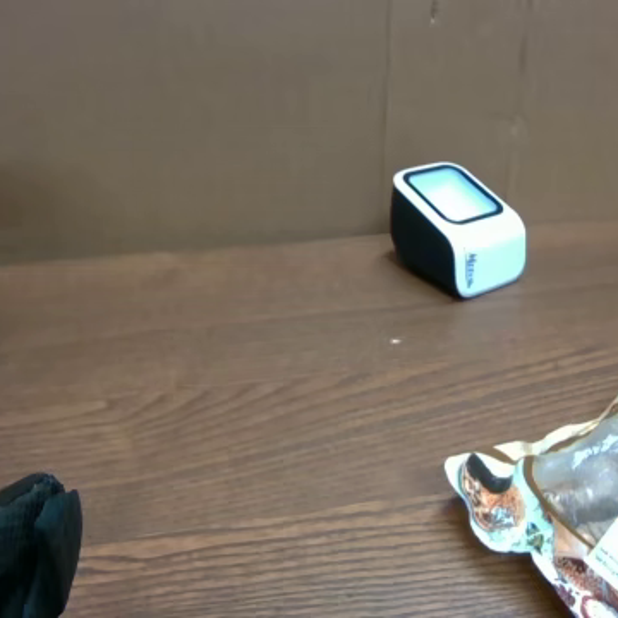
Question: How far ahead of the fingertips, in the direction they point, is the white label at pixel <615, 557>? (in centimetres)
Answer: 9.9

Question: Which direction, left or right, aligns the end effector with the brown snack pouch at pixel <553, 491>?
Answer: right

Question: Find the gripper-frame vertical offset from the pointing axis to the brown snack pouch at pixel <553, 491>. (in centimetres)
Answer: 12.9 down

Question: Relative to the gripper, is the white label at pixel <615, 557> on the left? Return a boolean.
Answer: False

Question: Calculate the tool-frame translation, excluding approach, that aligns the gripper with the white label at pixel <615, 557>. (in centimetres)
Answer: 12.0 right, 13.0 down

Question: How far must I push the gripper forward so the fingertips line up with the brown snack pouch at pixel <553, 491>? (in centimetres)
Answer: 13.8

